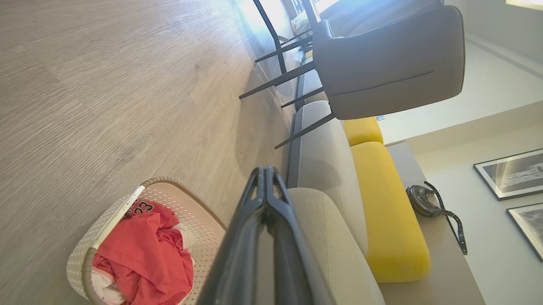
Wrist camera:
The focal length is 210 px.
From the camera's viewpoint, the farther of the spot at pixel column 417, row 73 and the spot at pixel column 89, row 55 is the spot at pixel column 417, row 73.
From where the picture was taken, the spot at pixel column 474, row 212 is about 188.7 centimeters away.
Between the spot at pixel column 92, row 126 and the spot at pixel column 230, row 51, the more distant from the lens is the spot at pixel column 230, row 51.
